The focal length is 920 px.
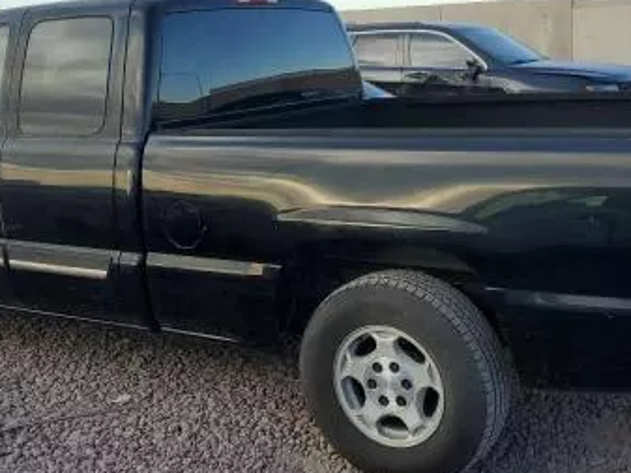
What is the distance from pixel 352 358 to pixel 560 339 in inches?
29.6

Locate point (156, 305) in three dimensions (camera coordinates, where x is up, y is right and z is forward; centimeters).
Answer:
(-29, -67, 385)

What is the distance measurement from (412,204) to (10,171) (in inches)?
79.1

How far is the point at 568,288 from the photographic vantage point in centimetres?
300

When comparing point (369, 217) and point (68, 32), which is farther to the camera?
point (68, 32)

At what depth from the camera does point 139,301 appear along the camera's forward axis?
3874mm

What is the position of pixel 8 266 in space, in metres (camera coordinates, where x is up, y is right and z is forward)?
(-0.14, -1.43, 4.25)

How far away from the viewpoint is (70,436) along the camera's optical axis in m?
3.83

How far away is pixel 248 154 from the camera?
3.51 metres

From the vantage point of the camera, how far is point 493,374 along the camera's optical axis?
313 centimetres

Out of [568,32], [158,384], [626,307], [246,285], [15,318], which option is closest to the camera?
[626,307]

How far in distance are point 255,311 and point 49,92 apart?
4.78 ft

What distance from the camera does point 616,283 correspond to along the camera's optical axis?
292cm

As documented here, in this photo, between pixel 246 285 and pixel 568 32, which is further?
pixel 568 32

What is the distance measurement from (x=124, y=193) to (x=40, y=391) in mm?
1164

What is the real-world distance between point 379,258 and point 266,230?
46 centimetres

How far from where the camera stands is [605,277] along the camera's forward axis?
2.93m

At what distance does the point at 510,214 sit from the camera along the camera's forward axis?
3012mm

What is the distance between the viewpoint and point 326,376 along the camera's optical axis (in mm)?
3401

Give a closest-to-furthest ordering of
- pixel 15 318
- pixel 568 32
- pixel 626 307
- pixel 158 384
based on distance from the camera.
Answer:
pixel 626 307
pixel 158 384
pixel 15 318
pixel 568 32

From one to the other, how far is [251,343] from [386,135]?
103 cm

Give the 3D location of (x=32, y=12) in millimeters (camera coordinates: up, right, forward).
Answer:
(1055, -1328, 4285)

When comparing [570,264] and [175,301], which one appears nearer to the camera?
[570,264]
